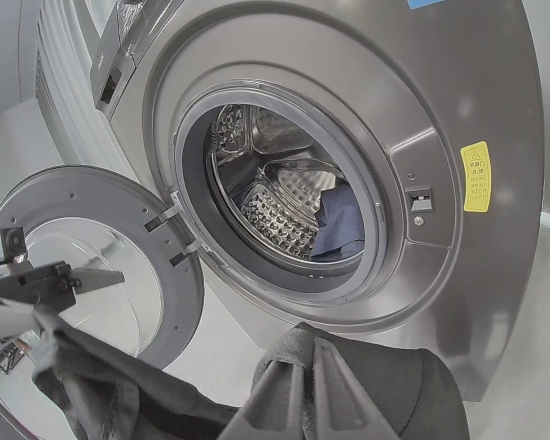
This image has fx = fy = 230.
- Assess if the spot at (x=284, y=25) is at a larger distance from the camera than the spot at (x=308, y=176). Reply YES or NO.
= NO
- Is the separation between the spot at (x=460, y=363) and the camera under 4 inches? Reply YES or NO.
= NO
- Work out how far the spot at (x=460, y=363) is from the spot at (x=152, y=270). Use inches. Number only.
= 20.5
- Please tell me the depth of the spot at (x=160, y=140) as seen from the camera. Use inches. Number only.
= 13.5
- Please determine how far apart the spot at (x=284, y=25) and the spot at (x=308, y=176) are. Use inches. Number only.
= 17.7
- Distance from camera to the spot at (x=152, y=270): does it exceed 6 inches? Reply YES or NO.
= YES
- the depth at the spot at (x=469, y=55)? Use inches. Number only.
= 3.6
